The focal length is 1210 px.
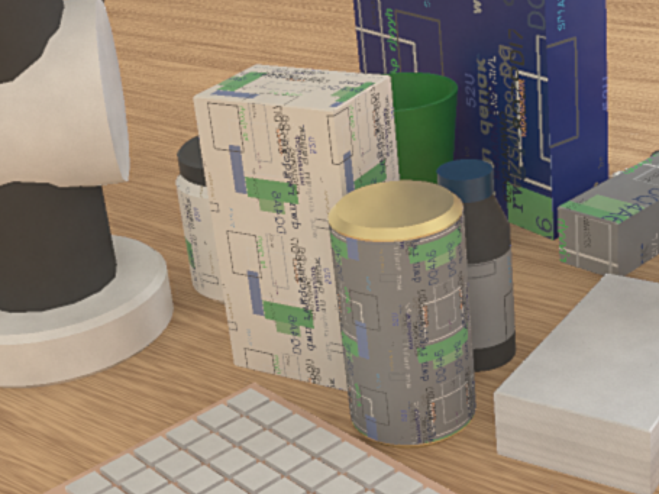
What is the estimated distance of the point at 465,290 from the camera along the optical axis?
0.592 meters

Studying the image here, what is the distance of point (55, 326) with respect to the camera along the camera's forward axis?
69.7 cm

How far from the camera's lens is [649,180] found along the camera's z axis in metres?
0.785

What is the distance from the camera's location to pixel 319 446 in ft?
1.940

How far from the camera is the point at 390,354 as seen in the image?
23.00 inches

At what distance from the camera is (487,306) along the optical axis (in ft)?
2.140

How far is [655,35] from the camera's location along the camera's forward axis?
1221 millimetres

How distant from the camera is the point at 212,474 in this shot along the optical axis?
1.906ft

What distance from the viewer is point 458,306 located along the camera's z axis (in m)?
0.586
